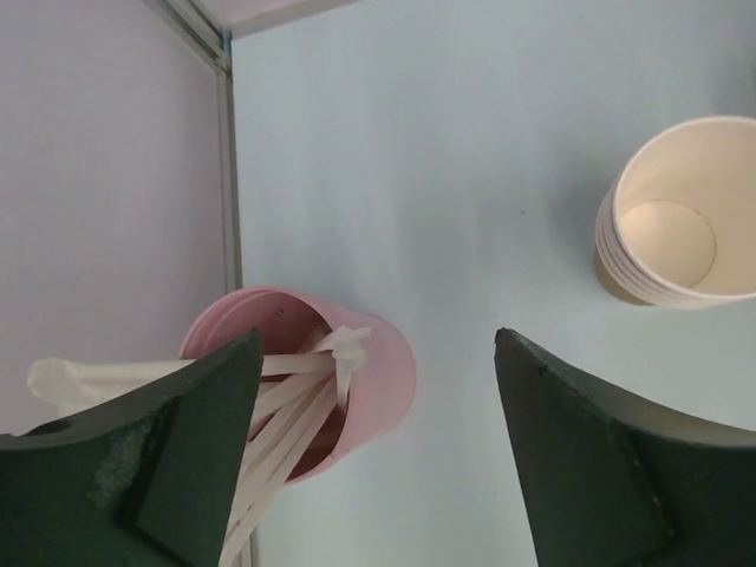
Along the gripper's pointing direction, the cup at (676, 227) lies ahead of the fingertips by 13.3 centimeters.
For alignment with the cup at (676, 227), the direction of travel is right.
